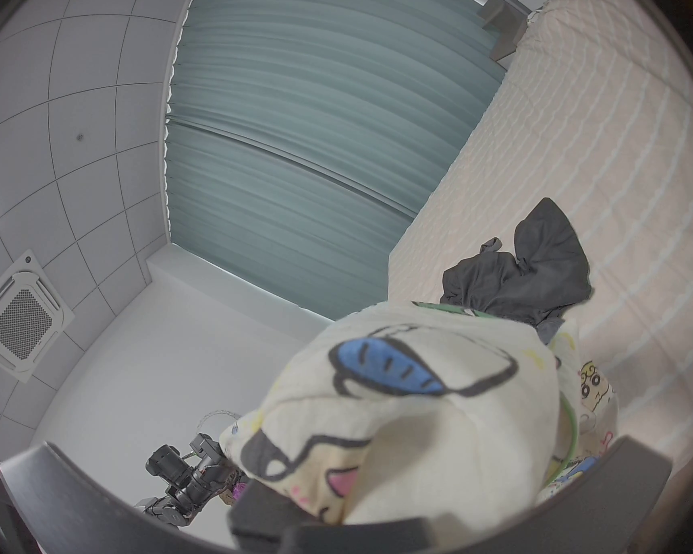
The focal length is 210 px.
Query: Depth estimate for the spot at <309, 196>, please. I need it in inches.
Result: Around 66.6 in.
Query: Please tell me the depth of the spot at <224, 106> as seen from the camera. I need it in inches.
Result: 49.3 in or so.
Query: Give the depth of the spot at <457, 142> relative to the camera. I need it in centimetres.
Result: About 124.5 cm.
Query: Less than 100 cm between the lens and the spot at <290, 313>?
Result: no
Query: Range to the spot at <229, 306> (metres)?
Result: Around 2.127 m.
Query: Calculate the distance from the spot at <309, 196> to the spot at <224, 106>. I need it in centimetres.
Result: About 109.2 cm apart.
